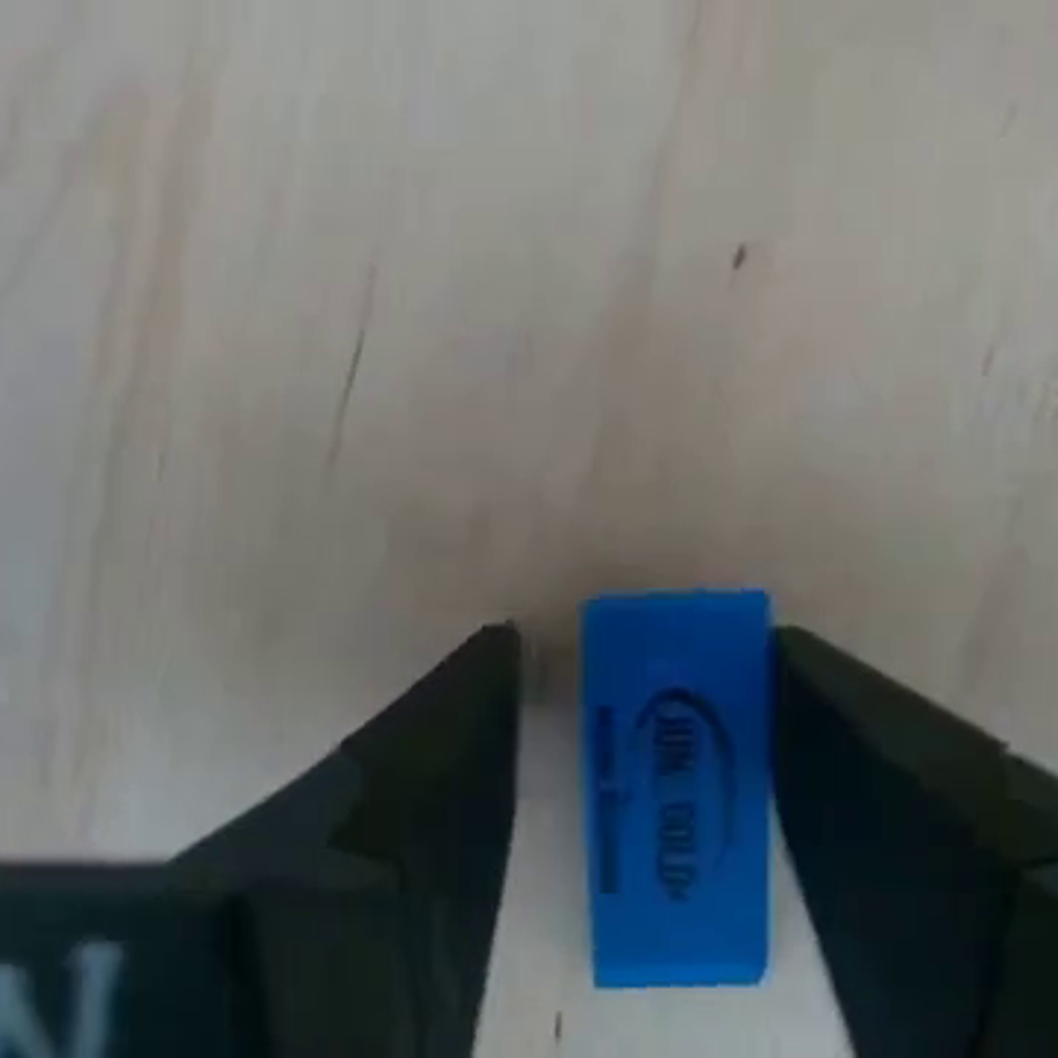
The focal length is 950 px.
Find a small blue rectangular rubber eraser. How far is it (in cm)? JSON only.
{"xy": [674, 648], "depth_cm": 8.8}
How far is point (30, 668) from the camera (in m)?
0.091
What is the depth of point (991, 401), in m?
0.088
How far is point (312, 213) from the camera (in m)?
0.084
